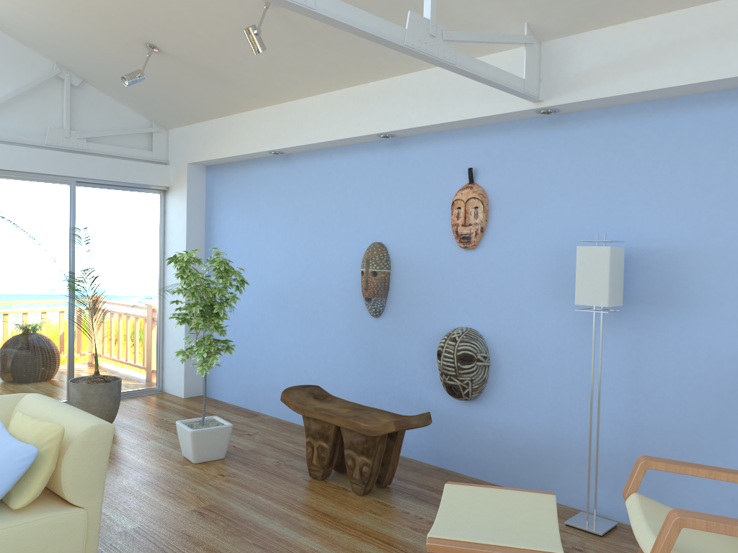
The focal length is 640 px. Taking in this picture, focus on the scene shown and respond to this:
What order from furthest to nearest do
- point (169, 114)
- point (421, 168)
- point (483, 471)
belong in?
point (169, 114)
point (421, 168)
point (483, 471)

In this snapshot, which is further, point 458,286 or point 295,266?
point 295,266

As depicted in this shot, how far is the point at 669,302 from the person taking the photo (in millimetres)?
3196

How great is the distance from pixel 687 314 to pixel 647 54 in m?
1.28

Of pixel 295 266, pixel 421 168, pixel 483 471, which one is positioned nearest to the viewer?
pixel 483 471

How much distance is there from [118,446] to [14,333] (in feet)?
5.21

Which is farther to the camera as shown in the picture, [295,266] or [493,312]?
[295,266]

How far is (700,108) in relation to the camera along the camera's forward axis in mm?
3092

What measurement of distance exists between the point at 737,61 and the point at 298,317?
3.46m

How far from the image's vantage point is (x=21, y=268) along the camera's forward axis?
17.4 ft

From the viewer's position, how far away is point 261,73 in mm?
4621

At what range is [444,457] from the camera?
4167 millimetres

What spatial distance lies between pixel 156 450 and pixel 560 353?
2783 millimetres

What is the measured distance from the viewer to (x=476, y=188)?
155 inches

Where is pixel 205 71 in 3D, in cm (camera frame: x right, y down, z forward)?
(-124, -155, 483)

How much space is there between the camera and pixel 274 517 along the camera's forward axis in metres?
3.33

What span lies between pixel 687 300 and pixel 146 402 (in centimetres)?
459

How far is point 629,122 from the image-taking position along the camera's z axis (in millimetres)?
3329

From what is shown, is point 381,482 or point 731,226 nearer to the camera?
point 731,226

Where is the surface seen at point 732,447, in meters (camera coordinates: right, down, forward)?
(1.71, 0.81, 3.01)

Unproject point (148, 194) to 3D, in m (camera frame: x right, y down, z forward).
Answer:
(-2.11, -0.79, 6.13)

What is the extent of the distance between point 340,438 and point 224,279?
4.29 feet

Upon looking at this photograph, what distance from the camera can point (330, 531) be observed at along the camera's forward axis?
3185 mm
